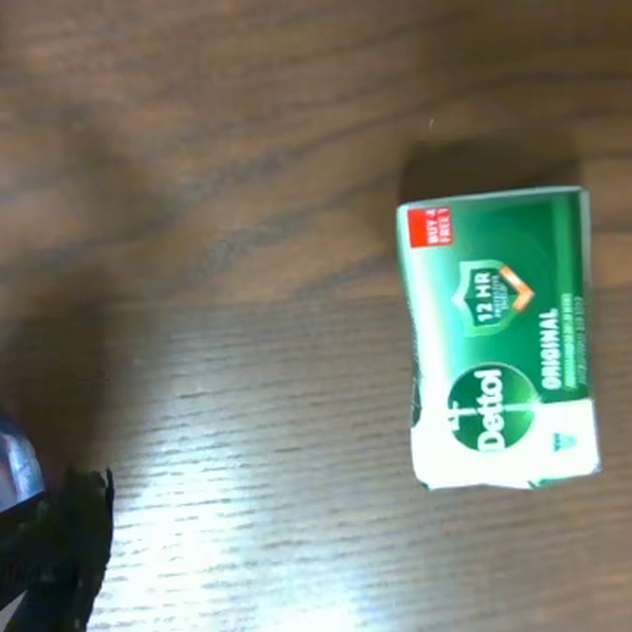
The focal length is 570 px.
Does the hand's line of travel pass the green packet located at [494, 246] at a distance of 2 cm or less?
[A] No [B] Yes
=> [A] No
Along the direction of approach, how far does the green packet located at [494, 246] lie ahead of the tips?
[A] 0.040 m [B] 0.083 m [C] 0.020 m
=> [B] 0.083 m
